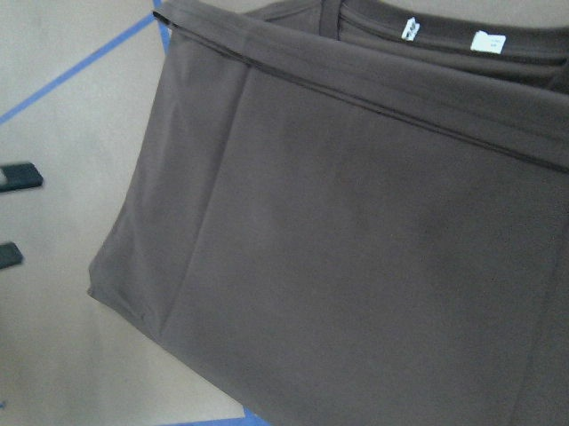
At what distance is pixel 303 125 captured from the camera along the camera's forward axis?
1.104 feet

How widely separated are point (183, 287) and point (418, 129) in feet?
0.812

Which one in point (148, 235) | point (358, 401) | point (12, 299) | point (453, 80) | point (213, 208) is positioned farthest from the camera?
point (12, 299)

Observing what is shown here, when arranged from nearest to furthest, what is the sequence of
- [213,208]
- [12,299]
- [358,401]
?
1. [358,401]
2. [213,208]
3. [12,299]

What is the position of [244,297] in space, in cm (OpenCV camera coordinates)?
(-3.6, 7.5, 35.6)

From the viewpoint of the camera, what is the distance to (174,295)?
38.8cm

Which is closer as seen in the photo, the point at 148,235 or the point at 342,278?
the point at 342,278

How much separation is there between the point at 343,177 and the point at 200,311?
17.8 centimetres

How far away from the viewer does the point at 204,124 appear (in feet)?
1.245

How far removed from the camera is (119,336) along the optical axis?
0.421 meters

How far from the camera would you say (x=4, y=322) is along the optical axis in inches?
20.07

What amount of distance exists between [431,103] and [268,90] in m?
0.135

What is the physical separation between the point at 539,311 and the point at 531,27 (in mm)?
185

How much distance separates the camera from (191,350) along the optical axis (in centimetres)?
37.8

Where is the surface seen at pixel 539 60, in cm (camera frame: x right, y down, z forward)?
(16.4, -9.8, 26.6)

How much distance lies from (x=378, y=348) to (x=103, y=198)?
12.50 inches

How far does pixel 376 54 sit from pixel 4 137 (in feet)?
1.574

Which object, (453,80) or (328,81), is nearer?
(453,80)

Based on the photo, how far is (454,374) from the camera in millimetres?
281

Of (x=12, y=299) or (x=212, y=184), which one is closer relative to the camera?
(x=212, y=184)

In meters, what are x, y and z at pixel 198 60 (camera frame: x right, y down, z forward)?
(-0.081, -0.142, 0.385)

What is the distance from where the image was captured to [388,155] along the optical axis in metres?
0.306

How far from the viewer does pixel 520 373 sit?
0.866ft
